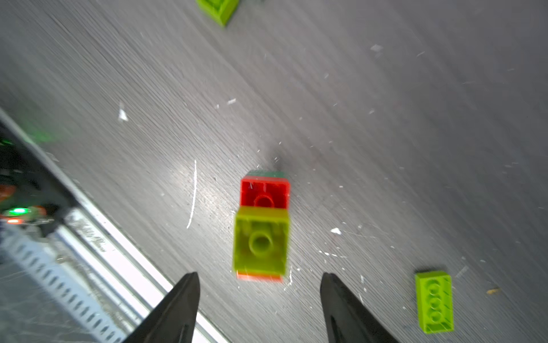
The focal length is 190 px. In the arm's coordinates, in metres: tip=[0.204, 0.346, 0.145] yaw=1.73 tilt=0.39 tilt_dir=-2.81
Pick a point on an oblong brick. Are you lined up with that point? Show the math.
Oblong brick: pixel (434, 301)
Where the gripper would land: (268, 265)
Gap right in the picture ≈ 0.184 m
Gap up in the picture ≈ -0.094 m
Picture right, in the arm's axes = (cos(yaw), sin(yaw)) = (cos(1.73), sin(1.73)) = (-0.159, 0.987)
Picture up, in the arm's axes = (-sin(yaw), cos(yaw)) = (-0.987, -0.159)
Move = gap right × picture right + gap up × picture up = 0.184 × (-0.159, 0.987) + (-0.094) × (-0.987, -0.159) = (0.064, 0.197) m
Target = tip + move = (0.204, 0.346) + (0.064, 0.197) = (0.268, 0.543) m
Length of the move = √(0.064² + 0.197²) = 0.207 m
Lined up (within 0.02 m)? 0.207 ≥ 0.02, so no
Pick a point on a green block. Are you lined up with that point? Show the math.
Green block: pixel (261, 240)
Where the gripper would land: (268, 265)
Gap right in the picture ≈ -0.005 m
Gap up in the picture ≈ 0.012 m
Picture right, in the arm's axes = (cos(yaw), sin(yaw)) = (cos(1.73), sin(1.73)) = (-0.159, 0.987)
Picture up, in the arm's axes = (-sin(yaw), cos(yaw)) = (-0.987, -0.159)
Move = gap right × picture right + gap up × picture up = -0.005 × (-0.159, 0.987) + 0.012 × (-0.987, -0.159) = (-0.011, -0.007) m
Target = tip + move = (0.204, 0.346) + (-0.011, -0.007) = (0.193, 0.339) m
Length of the move = √((-0.011)² + (-0.007)²) = 0.013 m
Lined up (within 0.02 m)? 0.013 < 0.02, so yes
